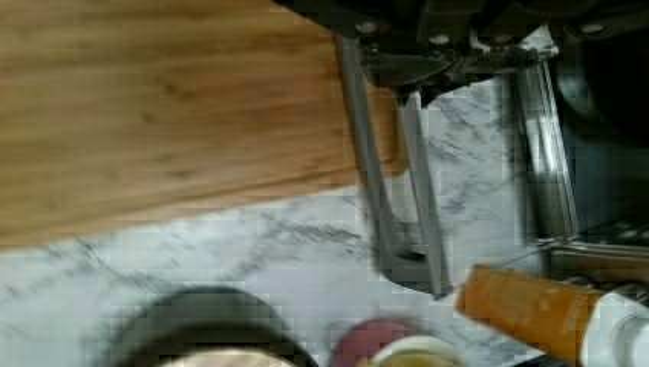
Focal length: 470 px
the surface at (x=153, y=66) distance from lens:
15.3 in.
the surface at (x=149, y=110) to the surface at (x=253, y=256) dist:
6.0 in.
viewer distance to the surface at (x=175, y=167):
15.4 in.
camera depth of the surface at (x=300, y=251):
17.2 in.
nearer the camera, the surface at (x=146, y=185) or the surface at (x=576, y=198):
The surface at (x=146, y=185).
